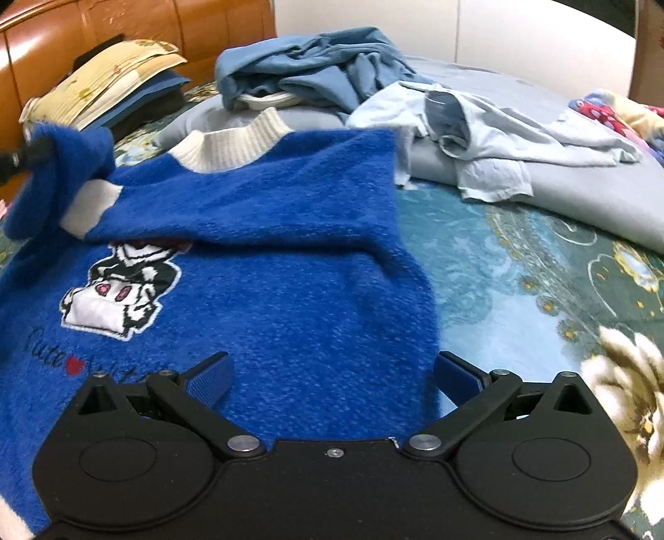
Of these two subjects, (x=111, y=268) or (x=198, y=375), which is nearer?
(x=198, y=375)

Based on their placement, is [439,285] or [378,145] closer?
[439,285]

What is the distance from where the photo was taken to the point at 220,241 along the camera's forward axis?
0.762 ft

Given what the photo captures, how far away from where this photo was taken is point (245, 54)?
1.120 ft

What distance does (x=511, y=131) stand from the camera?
30.8 cm

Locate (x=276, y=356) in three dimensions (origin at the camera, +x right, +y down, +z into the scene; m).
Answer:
(-0.034, 0.044, 0.169)

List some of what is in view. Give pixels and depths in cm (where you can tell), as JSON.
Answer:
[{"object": "blue sweater", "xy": [257, 232], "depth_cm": 23.2}, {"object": "flowered bedspread", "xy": [539, 283], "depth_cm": 21.7}, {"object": "wooden headboard", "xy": [137, 29]}, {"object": "pale shirt", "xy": [477, 137], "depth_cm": 28.4}]

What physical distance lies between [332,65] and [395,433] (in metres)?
0.431

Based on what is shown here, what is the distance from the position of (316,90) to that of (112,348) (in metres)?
0.379

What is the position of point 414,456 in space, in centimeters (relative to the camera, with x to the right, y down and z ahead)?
(1.5, 3.4, 5.0)

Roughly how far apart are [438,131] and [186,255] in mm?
298

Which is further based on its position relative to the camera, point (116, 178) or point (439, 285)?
point (116, 178)

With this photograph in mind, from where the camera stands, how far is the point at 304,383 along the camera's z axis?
0.157 m

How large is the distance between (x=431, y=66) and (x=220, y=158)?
922mm

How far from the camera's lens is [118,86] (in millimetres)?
478

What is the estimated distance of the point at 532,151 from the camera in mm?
300

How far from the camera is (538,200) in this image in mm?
284

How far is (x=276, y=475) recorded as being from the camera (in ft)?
0.147
